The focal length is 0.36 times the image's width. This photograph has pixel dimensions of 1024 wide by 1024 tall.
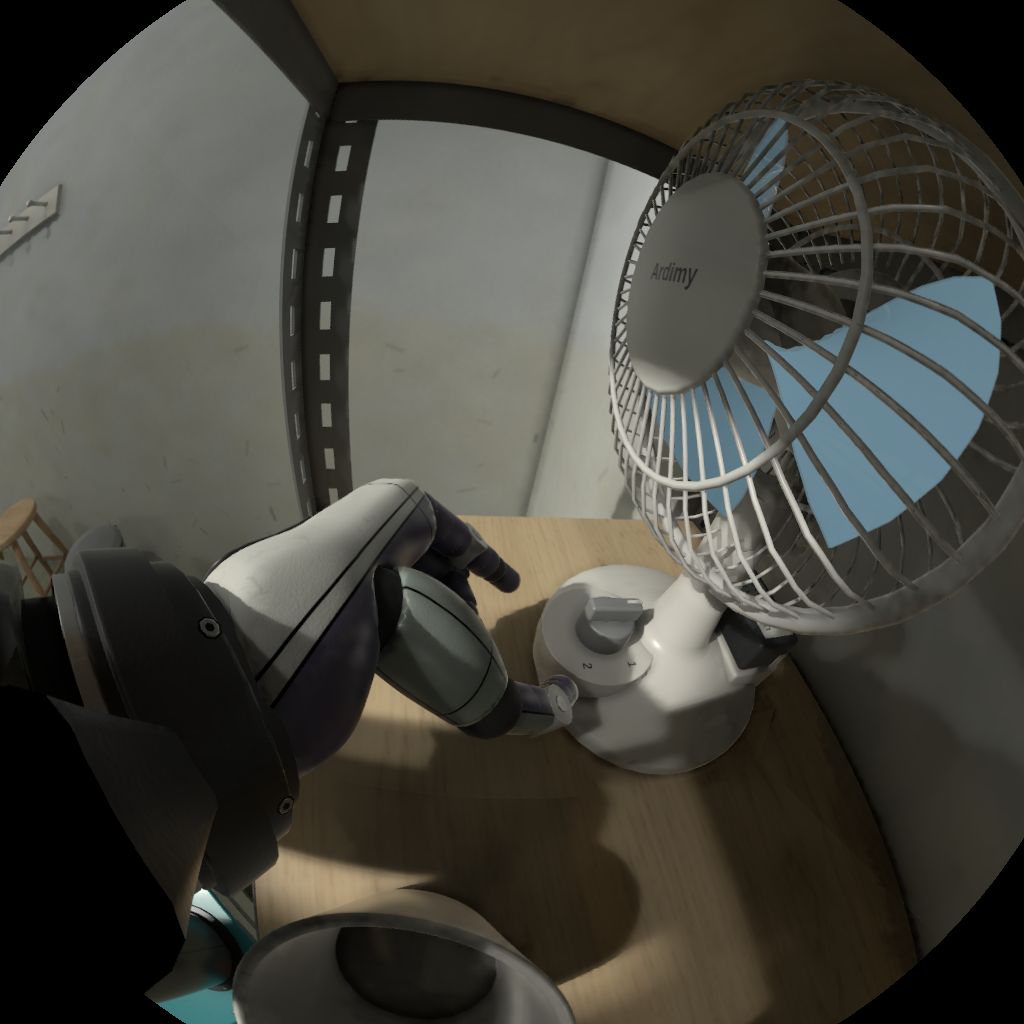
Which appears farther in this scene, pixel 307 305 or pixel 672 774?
pixel 307 305

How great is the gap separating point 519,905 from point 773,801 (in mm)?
168

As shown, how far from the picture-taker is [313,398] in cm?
23.4

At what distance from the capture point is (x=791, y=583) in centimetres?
6.7

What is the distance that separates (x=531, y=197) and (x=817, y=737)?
92.3cm

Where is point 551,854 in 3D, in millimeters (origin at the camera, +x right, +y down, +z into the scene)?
(19, 164, 120)

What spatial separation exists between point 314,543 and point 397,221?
77.5cm

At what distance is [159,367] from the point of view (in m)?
0.556

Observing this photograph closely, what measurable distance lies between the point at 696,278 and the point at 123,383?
1.213 metres

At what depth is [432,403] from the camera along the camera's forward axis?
2.650ft

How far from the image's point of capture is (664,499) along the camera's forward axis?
17.3 cm

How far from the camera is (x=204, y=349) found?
58.0 cm

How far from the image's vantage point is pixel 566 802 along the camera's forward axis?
0.144 meters

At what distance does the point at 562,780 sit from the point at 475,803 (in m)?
0.047

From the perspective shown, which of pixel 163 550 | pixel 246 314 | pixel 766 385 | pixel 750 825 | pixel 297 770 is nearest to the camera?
pixel 297 770

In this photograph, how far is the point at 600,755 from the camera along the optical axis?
0.164m

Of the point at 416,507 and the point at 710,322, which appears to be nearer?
the point at 710,322

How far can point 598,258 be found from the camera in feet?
1.987

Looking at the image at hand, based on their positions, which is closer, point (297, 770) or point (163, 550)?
point (297, 770)

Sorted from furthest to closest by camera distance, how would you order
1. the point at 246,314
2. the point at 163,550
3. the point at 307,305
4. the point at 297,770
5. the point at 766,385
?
the point at 163,550 → the point at 246,314 → the point at 307,305 → the point at 766,385 → the point at 297,770

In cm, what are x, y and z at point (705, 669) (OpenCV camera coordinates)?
(11.6, 9.5, 18.5)

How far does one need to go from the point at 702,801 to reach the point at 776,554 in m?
0.181

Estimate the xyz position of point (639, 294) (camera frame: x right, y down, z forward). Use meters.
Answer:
(0.048, -0.082, 0.116)
